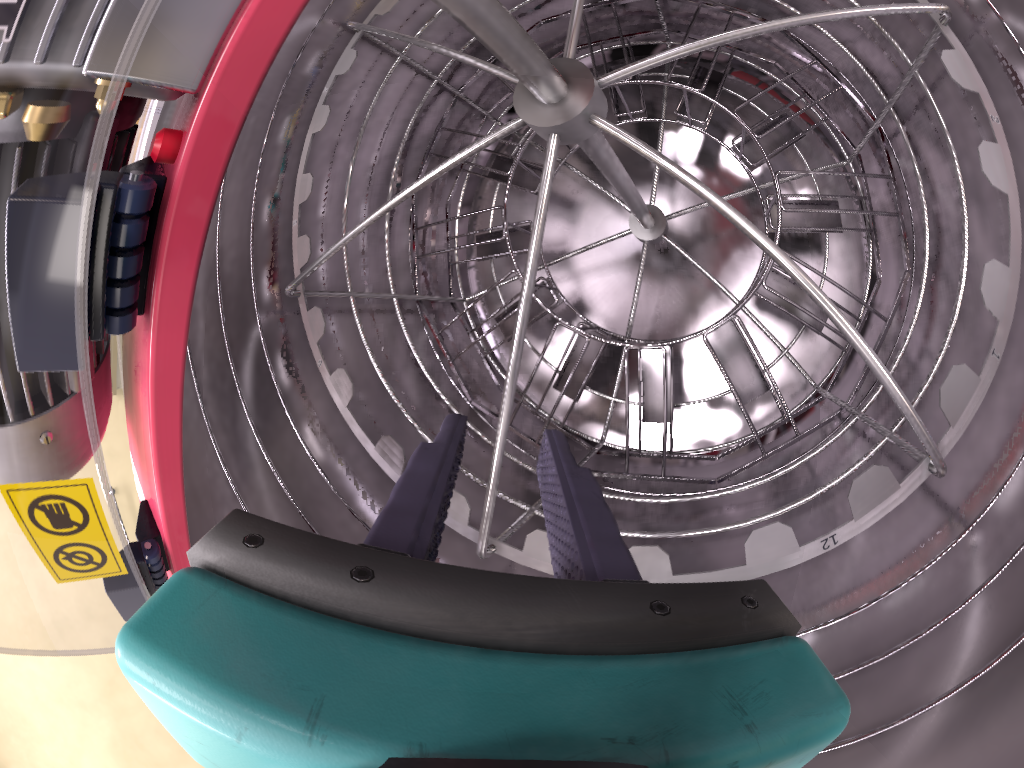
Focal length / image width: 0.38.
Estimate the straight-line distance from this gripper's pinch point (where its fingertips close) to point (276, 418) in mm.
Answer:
269

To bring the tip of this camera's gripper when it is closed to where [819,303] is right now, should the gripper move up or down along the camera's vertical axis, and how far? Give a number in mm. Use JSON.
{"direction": "up", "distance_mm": 74}

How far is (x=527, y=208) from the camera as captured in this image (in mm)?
702

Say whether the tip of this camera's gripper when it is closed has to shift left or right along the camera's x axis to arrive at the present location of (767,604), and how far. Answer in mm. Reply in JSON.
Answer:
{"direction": "right", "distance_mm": 63}

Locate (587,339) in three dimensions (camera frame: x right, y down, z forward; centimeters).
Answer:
(9.2, -5.4, 47.2)

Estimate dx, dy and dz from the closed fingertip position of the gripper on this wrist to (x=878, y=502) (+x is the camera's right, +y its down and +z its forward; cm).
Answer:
(24.0, 4.5, -4.0)

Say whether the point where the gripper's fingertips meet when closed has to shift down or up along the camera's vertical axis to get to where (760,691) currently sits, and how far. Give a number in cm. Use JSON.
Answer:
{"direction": "down", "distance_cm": 2.1}

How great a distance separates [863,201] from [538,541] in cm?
61.2

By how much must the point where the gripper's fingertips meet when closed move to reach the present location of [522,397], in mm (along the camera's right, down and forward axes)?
(19, -13, 321)

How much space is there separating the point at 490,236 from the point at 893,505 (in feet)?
2.126

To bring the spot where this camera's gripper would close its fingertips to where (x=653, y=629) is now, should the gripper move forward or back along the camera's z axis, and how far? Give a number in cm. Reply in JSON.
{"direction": "back", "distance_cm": 14.6}

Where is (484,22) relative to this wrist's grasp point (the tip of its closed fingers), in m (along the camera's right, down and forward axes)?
(-0.007, -0.193, -0.083)

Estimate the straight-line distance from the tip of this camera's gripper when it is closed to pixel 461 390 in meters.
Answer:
0.408

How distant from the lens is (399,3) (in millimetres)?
325

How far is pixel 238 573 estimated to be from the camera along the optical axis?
0.053 metres

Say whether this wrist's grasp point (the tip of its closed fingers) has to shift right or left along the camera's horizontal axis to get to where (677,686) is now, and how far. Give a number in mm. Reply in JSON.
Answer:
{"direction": "right", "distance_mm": 31}

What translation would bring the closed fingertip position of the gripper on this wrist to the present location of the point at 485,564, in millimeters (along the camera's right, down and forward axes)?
(-19, 130, 120)

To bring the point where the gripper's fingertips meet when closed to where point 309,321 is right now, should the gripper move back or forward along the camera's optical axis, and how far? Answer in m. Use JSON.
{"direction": "forward", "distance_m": 0.186}

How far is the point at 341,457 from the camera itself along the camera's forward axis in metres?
0.372

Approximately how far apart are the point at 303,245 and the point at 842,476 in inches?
22.77
